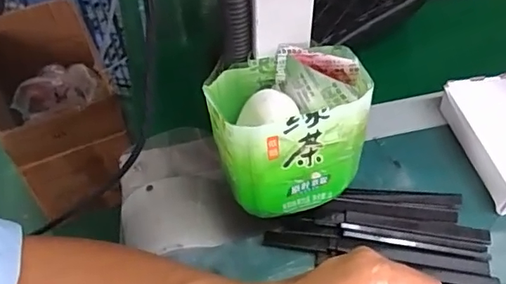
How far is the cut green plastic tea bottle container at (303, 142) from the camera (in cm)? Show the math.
Edges: (201, 88), (374, 88)
Real size ~ 12.4 cm
Size in pixels = 374 - 201 = 173 px
Focal length ~ 500 px
Depth = focal length * real size / size in pixels = 500 * 12.4 / 173 = 35.8 cm
